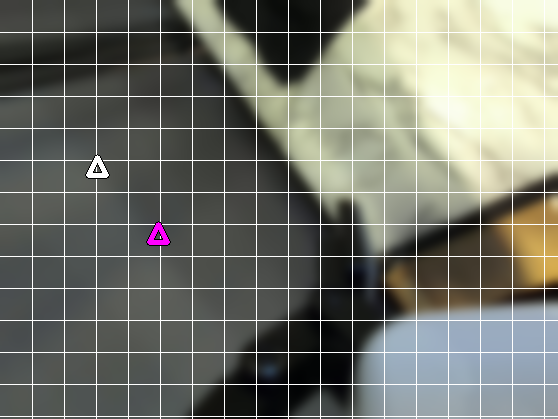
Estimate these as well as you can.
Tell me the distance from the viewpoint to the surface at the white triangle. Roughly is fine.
Maybe 452 mm.
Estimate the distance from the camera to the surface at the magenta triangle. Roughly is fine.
I'd estimate 462 mm.
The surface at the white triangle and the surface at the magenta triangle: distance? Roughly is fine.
I get 90 mm.
